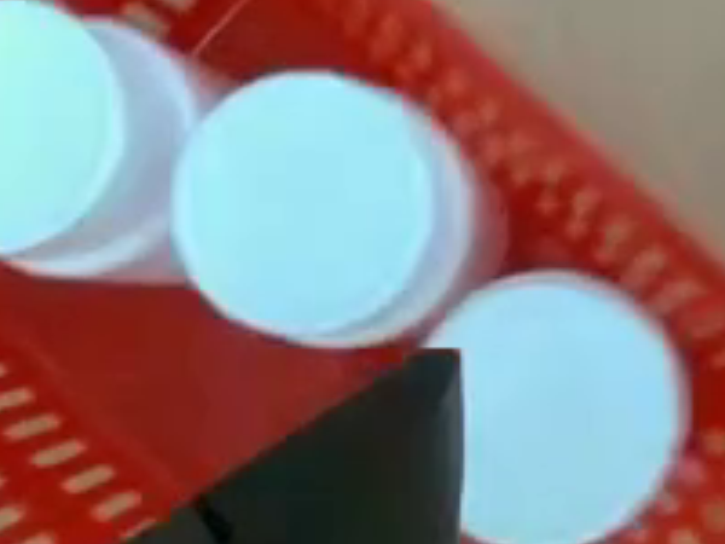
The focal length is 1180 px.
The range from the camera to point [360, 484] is 3.2 inches.
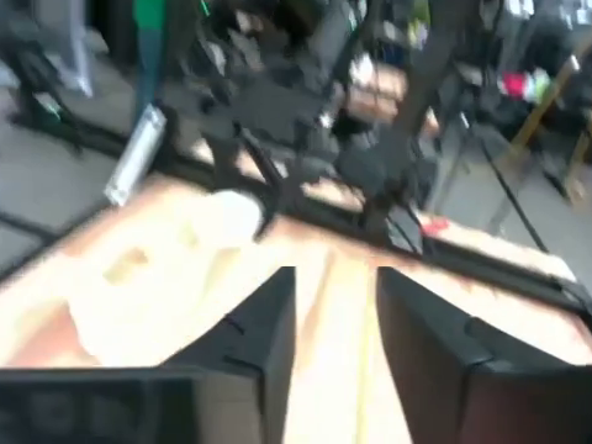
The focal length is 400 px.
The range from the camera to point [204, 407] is 1.5 inches.
